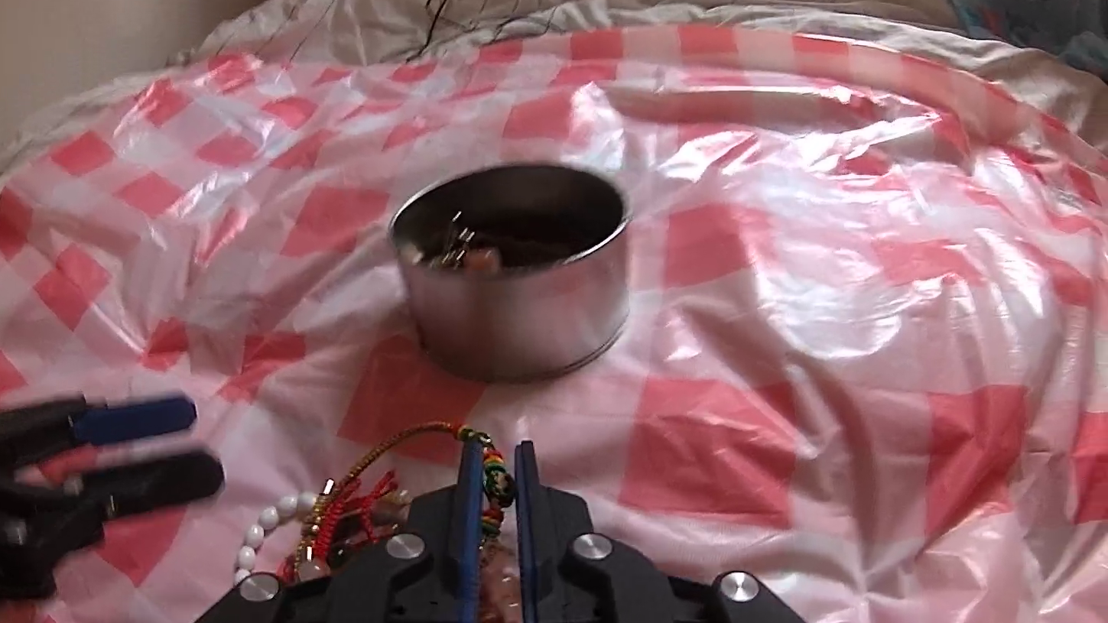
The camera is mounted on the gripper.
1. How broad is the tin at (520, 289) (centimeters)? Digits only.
8.6
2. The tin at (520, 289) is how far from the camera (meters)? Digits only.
0.154
